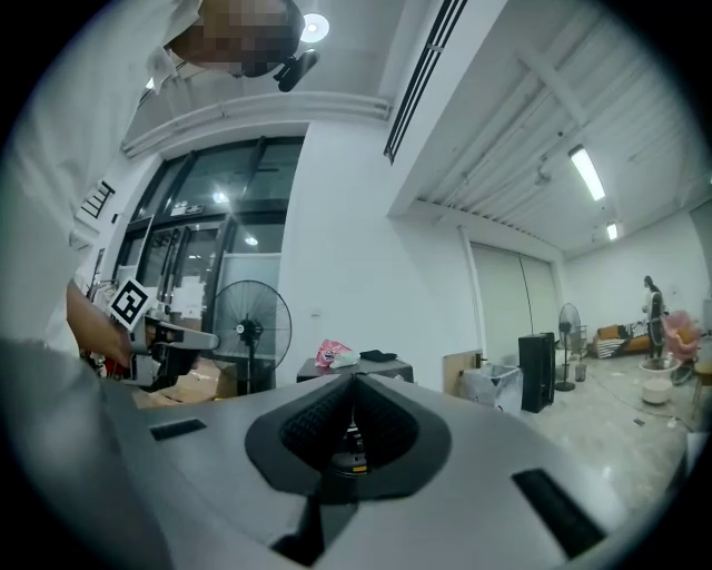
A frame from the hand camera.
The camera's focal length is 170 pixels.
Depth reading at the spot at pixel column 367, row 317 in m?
The distance from the camera to the spot at pixel column 367, row 317 is 1.69 m.
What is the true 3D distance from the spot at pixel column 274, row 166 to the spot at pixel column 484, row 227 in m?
The direct distance between the spot at pixel column 274, row 166 and the spot at pixel column 484, row 227 works out to 3.76 m.
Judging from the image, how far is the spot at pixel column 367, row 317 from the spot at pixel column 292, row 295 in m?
The estimated distance from the spot at pixel column 292, row 295 to the spot at pixel column 367, row 317 is 0.78 m.
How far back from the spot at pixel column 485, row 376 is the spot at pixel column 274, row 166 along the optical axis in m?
How much farther the spot at pixel column 274, row 166 is than the spot at pixel column 485, row 376 from the camera: 1.13 m.
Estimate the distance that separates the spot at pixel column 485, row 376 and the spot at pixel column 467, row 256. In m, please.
Measured point to point, the spot at pixel column 485, row 376 and the spot at pixel column 467, row 256 are 1.58 m apart.
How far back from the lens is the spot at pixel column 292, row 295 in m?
In this image, the depth of the spot at pixel column 292, row 295 is roughly 1.60 m.
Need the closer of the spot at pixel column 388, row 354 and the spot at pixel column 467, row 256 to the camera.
Between the spot at pixel column 388, row 354 and the spot at pixel column 467, row 256, the one closer to the camera is the spot at pixel column 388, row 354.
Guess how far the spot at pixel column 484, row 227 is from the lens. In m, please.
The spot at pixel column 484, row 227 has a depth from the camera of 2.29 m.
